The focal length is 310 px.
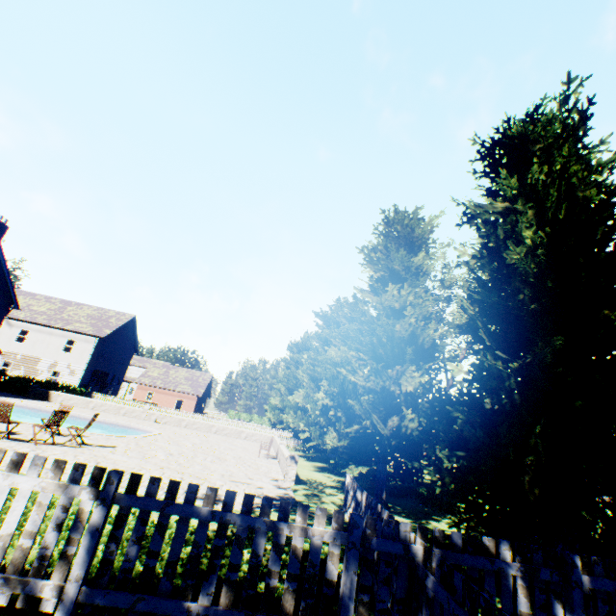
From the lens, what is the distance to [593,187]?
25.5 feet

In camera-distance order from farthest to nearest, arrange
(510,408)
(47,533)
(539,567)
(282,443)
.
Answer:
(282,443) → (510,408) → (539,567) → (47,533)

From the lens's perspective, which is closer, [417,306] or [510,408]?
[510,408]

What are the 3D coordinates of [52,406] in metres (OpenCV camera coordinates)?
(-17.93, 6.92, 21.61)

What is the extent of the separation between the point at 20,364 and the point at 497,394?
144 feet

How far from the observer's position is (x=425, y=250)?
14.6 metres

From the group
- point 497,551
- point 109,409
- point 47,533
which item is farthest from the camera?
point 109,409

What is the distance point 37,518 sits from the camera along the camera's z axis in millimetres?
3094

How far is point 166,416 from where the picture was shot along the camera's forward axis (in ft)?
84.1

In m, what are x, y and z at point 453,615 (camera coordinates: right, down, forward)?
(1.25, 2.63, 2.63)

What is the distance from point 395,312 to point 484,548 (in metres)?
10.0

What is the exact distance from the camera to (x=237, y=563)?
10.5 ft

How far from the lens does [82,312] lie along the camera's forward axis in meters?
38.6

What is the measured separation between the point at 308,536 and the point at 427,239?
15.2 m

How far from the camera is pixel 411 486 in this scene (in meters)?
18.3

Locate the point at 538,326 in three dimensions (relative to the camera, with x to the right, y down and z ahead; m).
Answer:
(4.79, 0.39, 6.39)

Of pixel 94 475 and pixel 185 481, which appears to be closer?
pixel 94 475

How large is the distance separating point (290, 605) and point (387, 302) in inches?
461

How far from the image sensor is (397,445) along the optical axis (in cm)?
1173

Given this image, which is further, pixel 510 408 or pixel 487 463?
pixel 510 408

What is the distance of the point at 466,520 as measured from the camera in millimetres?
5785

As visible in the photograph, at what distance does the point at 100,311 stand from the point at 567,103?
153ft

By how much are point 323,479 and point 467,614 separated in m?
13.4
